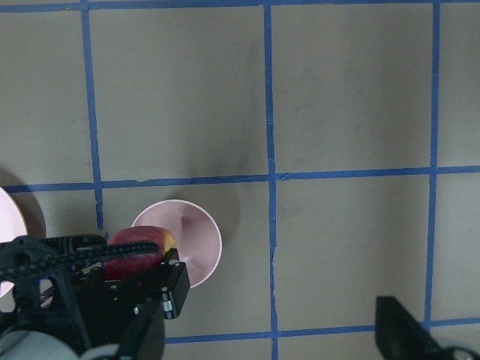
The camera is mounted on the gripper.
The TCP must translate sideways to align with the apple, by 126 millimeters to the left.
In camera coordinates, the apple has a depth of 319 millimeters.
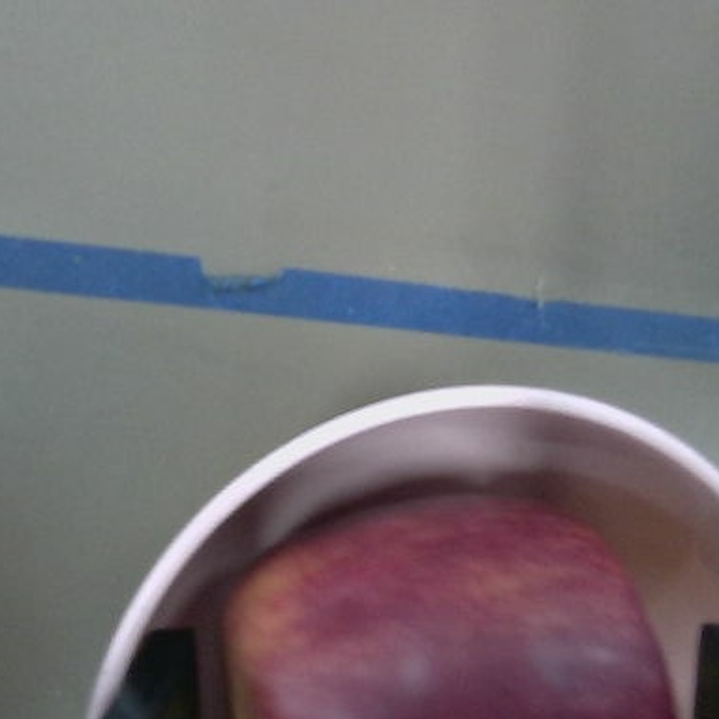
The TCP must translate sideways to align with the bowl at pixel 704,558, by 61 millimeters to the right.
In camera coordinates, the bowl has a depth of 197 millimeters.
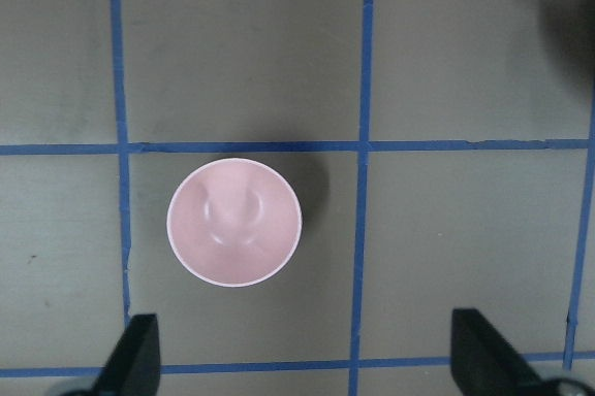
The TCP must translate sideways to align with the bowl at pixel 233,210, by 47 millimeters to the left.
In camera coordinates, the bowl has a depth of 478 millimeters.
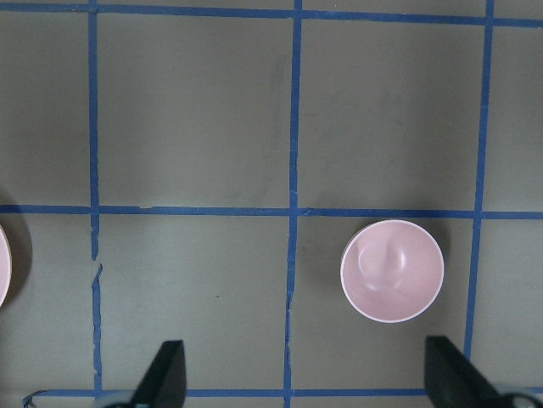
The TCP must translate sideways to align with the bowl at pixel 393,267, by 137 millimeters to the right.
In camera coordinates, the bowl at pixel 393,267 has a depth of 499 millimeters.
